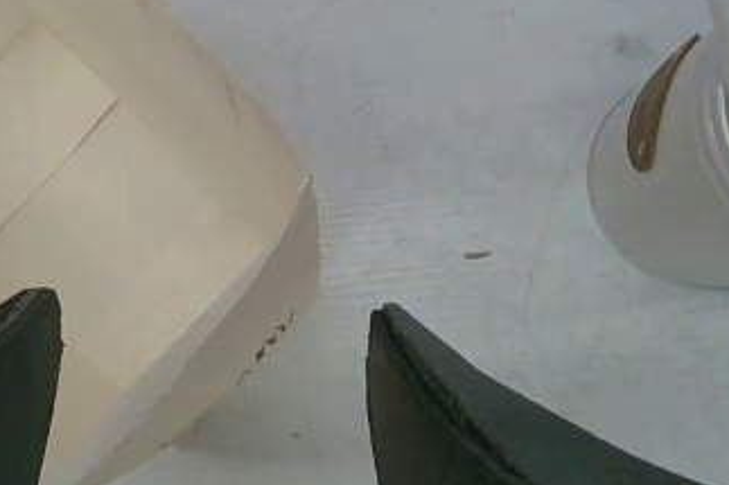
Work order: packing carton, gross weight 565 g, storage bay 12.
How far must the fingertips go to be at the spot at (696, 195)? I need it in cm. A rough figure will do. about 24 cm
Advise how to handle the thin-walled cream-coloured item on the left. Grip it gently by its edge so that the thin wall doesn't bend or tear.
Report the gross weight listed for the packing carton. 565 g
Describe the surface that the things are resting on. A scuffed whitish surface
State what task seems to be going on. A gripper with dark fingers seems to be reaching toward the cream-coloured item, perhaps to pick it up.
